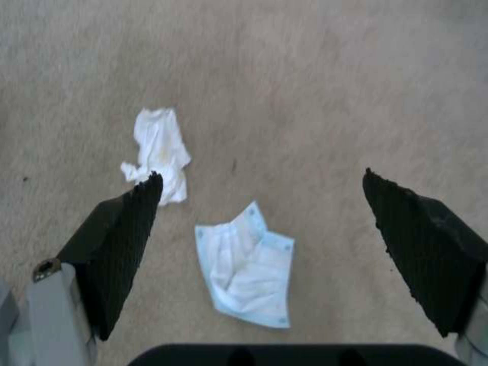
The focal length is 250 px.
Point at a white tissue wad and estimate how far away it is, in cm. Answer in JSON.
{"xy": [163, 154], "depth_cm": 34.4}
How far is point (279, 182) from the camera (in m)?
0.359
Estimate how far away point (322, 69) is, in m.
0.435
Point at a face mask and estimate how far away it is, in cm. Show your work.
Location: (244, 258)
Edge pixels: (199, 261), (290, 266)
Size in pixels = sqrt((290 - 199)^2 + (266 - 261)^2) = 91 px
Real size: about 11.2 cm
Distance = focal length * real size / size in pixels = 250 * 11.2 / 91 = 30.8 cm
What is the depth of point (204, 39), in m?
0.462
